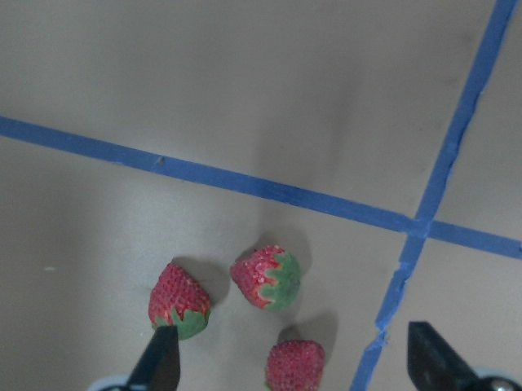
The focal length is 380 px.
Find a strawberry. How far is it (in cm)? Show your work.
Position in the image: (180, 303)
Endpoints: (152, 290), (208, 317)
Span in pixels = √((208 − 152)² + (317 − 290)²) = 62 px
Actual span ≈ 3.2 cm
Depth = focal length × actual span / span in pixels = 380 × 3.2 / 62 = 19.6 cm
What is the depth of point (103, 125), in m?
0.188
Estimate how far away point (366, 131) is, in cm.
18.4
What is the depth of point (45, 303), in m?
0.216
